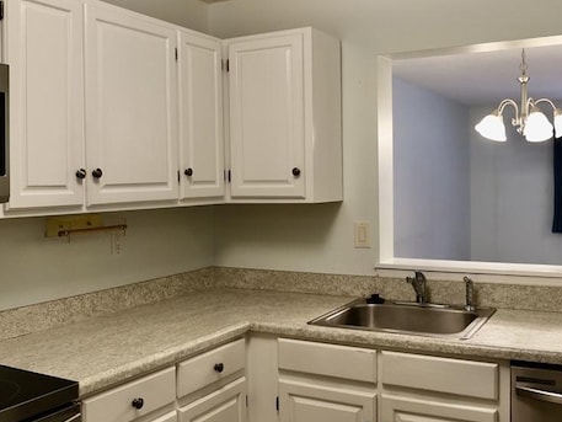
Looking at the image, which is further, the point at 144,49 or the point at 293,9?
the point at 293,9

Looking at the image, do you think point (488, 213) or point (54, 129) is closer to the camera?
point (54, 129)

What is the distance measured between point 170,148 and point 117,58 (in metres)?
0.42

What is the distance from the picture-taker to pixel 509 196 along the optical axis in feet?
24.8

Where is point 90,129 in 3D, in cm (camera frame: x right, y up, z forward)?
(-65, 28, 213)

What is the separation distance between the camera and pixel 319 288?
9.74 ft

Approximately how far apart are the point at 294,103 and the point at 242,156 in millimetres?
337

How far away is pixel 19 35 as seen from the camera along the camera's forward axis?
1.88m

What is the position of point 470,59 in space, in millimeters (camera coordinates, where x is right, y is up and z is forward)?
(1369, 1094, 4426)

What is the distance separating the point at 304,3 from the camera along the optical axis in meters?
2.96

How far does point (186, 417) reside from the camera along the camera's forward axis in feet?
6.91

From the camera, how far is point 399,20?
2740mm

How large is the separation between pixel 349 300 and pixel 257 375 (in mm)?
602

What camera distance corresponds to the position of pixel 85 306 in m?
2.49

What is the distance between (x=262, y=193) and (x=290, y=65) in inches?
22.6

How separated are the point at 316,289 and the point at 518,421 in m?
1.21

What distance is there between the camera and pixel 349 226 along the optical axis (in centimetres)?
291

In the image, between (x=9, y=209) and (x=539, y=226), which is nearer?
(x=9, y=209)

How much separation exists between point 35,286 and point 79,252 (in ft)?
0.80

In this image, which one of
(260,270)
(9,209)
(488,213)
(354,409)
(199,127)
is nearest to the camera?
(9,209)

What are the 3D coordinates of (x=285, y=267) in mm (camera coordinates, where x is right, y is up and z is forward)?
(25, -281, 3075)

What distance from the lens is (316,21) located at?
294 cm

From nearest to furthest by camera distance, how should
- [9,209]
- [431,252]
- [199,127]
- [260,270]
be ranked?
[9,209], [199,127], [260,270], [431,252]
